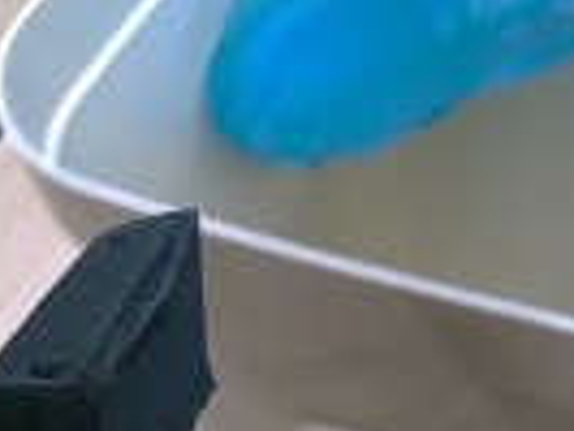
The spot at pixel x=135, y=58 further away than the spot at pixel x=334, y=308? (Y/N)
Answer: Y
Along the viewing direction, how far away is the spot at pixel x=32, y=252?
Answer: 53.9 cm
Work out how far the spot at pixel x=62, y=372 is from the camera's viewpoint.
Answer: 7.2 cm
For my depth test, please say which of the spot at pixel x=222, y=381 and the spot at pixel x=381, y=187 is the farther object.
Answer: the spot at pixel x=381, y=187
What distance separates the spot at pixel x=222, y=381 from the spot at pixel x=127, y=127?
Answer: 6.2 cm
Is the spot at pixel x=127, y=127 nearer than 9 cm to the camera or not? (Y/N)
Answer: N
